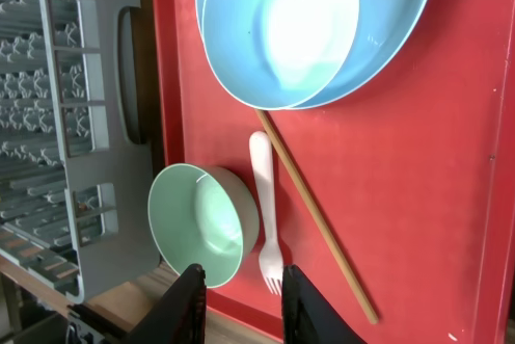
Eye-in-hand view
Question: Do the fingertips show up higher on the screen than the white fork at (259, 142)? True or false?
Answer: false

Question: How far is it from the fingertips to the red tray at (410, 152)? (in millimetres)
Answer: 187 millimetres

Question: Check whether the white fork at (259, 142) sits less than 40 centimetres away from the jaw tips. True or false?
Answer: true

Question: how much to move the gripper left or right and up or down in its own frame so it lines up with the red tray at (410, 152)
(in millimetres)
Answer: 117 millimetres right, then 24 millimetres down

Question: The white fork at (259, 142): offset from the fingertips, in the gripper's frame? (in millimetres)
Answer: 13 millimetres right, then 41 millimetres down, then 203 millimetres forward

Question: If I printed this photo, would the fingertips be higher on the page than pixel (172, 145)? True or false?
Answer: false

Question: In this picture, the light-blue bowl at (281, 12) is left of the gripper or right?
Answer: right

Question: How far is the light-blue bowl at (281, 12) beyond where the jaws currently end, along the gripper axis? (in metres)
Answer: 0.220 metres

